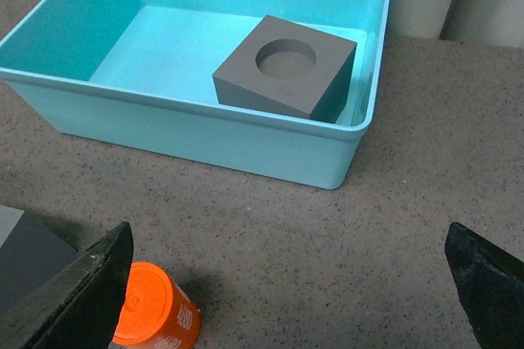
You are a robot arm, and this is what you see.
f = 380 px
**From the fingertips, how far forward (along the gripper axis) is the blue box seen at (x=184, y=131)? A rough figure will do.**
0.20 metres

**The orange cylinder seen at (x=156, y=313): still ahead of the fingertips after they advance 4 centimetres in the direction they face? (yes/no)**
yes

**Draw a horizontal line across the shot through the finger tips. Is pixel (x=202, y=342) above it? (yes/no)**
no

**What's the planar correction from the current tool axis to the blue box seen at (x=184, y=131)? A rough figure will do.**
0.06 metres left / 0.07 metres down

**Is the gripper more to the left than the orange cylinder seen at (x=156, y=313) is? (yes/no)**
no

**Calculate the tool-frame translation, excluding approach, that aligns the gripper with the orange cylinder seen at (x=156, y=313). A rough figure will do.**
0.06 metres left / 0.11 metres down

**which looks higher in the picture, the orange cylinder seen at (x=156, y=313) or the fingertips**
the fingertips

